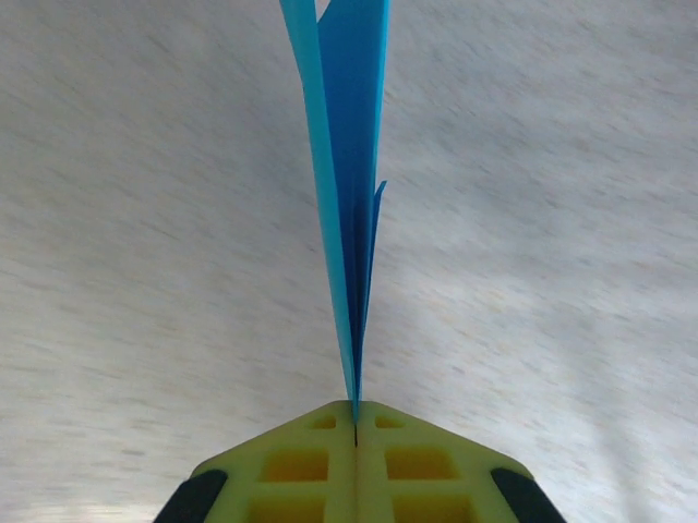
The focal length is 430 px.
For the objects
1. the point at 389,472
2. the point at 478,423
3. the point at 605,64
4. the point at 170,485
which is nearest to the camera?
the point at 389,472

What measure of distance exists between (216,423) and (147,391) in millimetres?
44

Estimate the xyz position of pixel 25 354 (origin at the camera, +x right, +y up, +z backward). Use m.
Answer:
(-0.184, -0.050, -0.240)

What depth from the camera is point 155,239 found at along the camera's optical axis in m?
0.253

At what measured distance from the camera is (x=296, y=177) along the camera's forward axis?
0.874 feet

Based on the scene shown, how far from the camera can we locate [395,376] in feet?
0.859

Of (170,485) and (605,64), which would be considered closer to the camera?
(170,485)

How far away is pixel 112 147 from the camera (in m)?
0.255

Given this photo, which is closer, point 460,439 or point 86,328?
point 460,439

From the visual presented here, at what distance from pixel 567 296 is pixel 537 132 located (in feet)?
0.369

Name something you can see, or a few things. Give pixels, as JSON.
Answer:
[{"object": "folded paper", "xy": [351, 163]}]

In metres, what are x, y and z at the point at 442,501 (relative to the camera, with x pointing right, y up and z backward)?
(0.013, -0.033, -0.059)

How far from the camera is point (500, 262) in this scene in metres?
0.276

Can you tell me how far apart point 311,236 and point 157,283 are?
0.312 feet

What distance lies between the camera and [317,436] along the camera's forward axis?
75 mm

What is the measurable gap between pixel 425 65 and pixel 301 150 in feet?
0.336

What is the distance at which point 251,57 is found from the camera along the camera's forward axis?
270 mm

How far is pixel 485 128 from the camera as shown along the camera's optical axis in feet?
0.930
